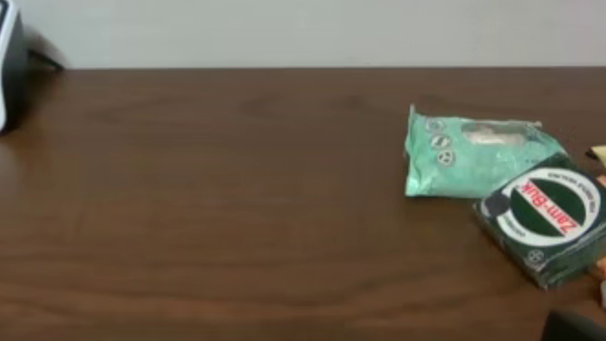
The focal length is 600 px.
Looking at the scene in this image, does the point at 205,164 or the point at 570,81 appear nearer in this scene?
the point at 205,164

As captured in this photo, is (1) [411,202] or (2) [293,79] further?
(2) [293,79]

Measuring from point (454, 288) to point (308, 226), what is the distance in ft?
0.324

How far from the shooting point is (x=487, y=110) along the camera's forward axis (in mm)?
560

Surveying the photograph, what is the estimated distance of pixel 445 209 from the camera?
425 mm

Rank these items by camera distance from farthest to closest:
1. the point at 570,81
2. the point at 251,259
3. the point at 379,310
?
the point at 570,81, the point at 251,259, the point at 379,310

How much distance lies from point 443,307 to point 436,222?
0.079m

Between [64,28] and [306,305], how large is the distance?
407mm

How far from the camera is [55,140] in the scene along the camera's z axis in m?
0.480

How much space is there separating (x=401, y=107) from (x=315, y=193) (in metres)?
0.168

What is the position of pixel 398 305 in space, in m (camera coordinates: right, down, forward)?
(0.052, 0.075, 0.344)

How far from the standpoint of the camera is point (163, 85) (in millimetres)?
581

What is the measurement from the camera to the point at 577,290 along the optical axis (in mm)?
365

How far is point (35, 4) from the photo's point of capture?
563mm

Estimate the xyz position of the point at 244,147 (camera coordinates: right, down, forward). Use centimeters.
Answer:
(-4.9, -1.9, 48.6)

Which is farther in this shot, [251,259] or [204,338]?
[251,259]

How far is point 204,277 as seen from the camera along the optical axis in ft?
1.160

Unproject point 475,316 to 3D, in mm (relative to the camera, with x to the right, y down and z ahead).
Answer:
(92, 80, 342)

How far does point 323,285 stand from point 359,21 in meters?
0.338

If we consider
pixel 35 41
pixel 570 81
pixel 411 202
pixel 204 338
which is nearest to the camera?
pixel 204 338

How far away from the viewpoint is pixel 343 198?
431mm

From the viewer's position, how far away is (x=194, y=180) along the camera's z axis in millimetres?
440

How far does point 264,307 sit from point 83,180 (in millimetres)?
186
